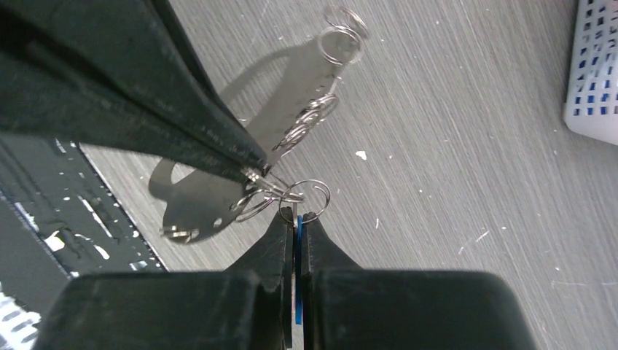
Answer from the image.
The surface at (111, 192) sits 244 millimeters from the camera.
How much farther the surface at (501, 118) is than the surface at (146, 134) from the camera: 214 millimeters.
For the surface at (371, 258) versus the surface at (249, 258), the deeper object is the surface at (371, 258).
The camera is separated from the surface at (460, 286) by 34 millimeters.
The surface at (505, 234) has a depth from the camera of 315 millimeters.
